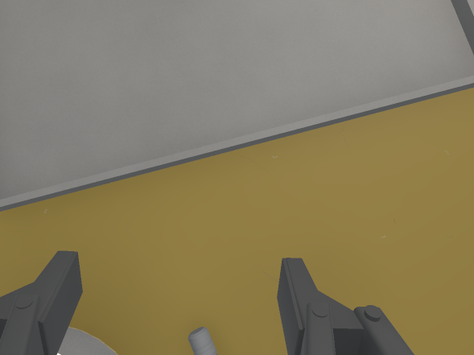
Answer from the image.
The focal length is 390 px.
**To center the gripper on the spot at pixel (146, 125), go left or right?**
Left.

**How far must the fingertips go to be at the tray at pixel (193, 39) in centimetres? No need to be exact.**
10 cm.

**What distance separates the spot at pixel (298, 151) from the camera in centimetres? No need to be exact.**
16 cm.

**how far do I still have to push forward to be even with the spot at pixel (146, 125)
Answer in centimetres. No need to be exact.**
4 cm.

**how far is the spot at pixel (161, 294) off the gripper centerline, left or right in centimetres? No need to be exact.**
1 cm left.

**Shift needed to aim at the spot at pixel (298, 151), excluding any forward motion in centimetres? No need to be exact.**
5 cm right; 3 cm up.

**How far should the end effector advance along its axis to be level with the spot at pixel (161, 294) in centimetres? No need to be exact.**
1 cm.

